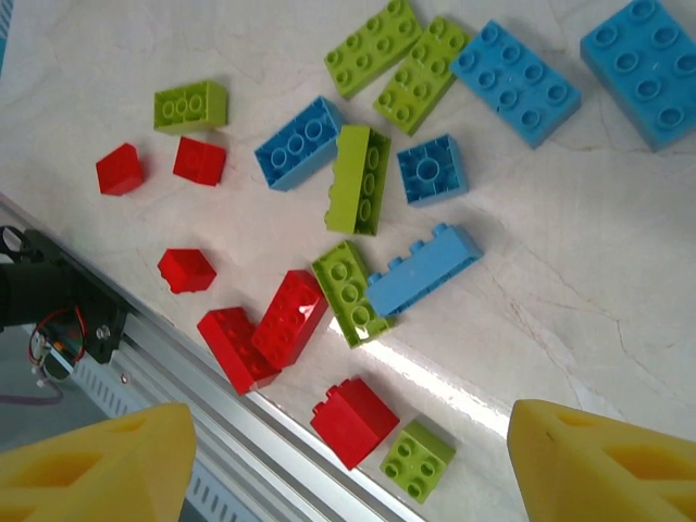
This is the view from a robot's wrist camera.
Operator: Towing the blue brick @ column 504, row 73 and the lime green brick @ column 191, row 108 away from the lens together, is the lime green brick @ column 191, row 108 the trailing one?
Robot: No.
Operator: Which side of the lime green brick @ column 191, row 108, right or left in the camera view, faces away from the blue brick @ column 504, row 73?
Robot: Left.
Operator: Which way should I slide the picture under the crop box to centre the lime green brick @ column 191, row 108, left or right?
Robot: Right.
